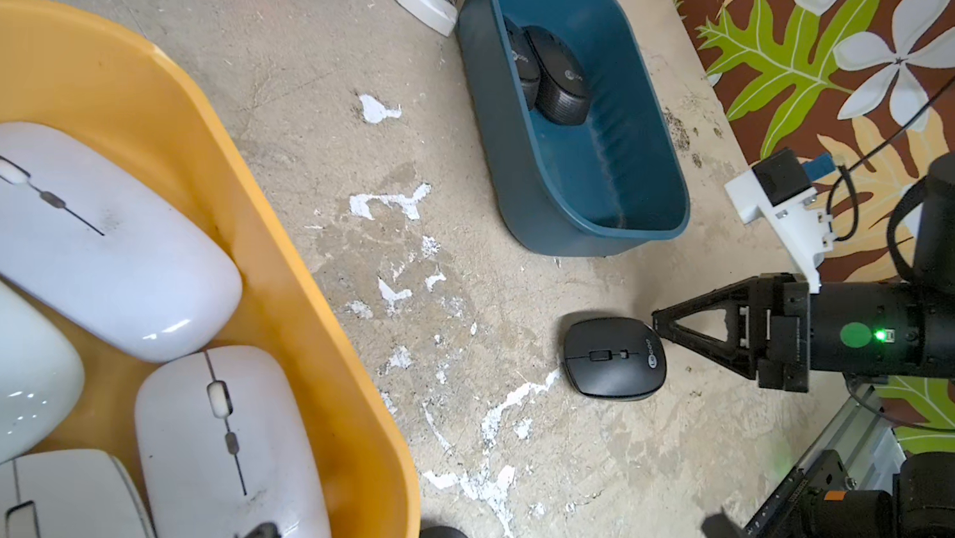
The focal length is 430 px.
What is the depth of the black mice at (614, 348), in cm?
30.4
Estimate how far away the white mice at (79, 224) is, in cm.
16.0
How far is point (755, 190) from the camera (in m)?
0.29
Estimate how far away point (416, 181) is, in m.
0.30
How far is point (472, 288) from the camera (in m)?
0.29
